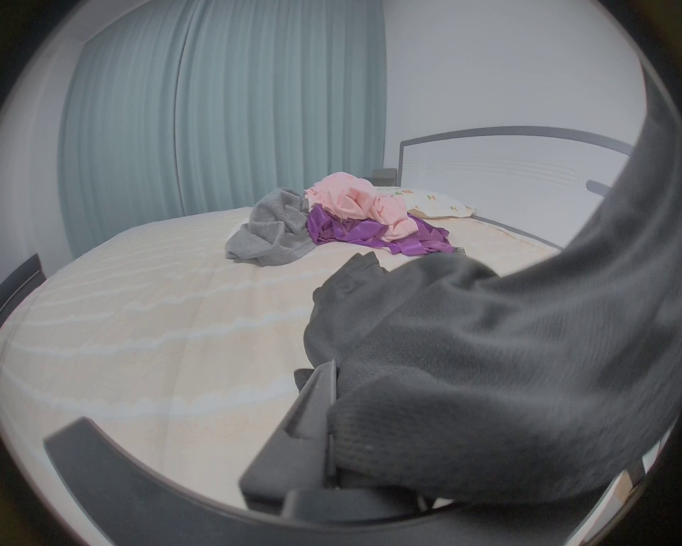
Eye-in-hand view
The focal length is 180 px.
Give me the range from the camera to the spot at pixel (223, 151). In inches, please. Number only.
41.9
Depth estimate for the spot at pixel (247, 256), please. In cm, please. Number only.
27.4
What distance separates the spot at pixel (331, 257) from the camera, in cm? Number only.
31.9
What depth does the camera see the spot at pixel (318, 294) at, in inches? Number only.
7.8
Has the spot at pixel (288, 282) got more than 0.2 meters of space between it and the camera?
yep
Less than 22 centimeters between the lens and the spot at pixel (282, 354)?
yep
